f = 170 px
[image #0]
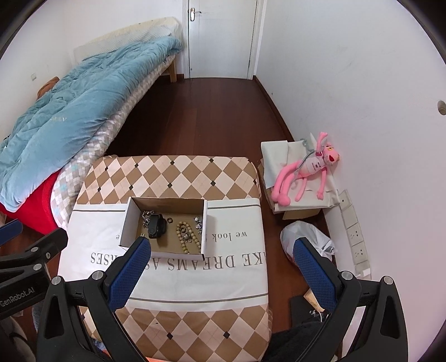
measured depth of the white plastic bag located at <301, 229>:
75.5cm.
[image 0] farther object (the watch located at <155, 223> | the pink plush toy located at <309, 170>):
The pink plush toy.
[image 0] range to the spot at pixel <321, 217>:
84.1cm.
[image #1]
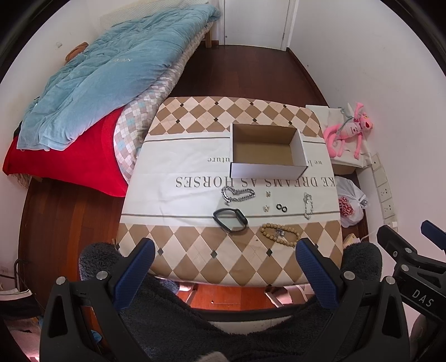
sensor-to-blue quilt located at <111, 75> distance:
39.7cm.
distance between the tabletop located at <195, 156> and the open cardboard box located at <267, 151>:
19.6cm.
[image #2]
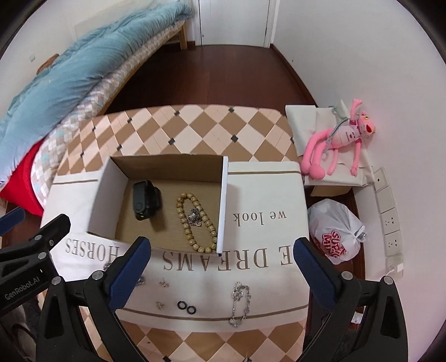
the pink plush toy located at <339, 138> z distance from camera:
57.6cm.
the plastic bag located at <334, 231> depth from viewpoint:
51.8cm.
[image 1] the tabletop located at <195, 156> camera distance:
44.6cm.
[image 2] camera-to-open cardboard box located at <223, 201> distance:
18.7cm.
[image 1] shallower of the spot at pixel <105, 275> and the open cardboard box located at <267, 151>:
The spot at pixel <105, 275>.
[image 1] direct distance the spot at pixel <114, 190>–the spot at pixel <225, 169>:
51.3cm.
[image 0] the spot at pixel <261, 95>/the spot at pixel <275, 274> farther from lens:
The spot at pixel <261, 95>.
